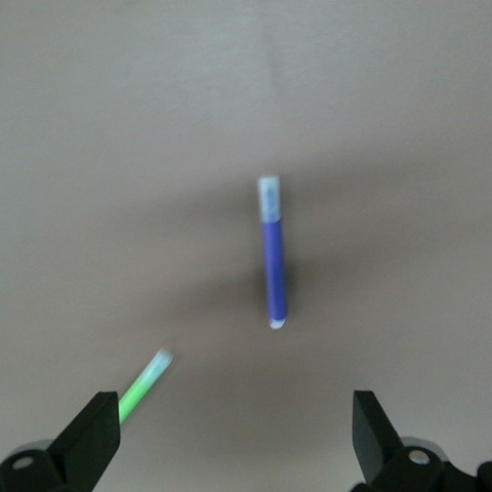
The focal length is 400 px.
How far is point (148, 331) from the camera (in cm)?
37.7
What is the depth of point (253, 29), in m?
0.285
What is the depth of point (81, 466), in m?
0.120
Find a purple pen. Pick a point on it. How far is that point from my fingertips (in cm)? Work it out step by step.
Where the fingertips would meet: at (236, 400), depth ≈ 16.4 cm
Purple pen: at (269, 183), depth ≈ 32.3 cm
Forward = object depth − fingertip depth = 32.3 − 16.4 = 15.9 cm
Right of the fingertips ≈ 1.6 cm
Down from the fingertips ≈ -11.6 cm
Straight-line distance = √(forward² + right² + down²) = √(15.9² + 1.6² + (-11.6)²) = 19.7 cm
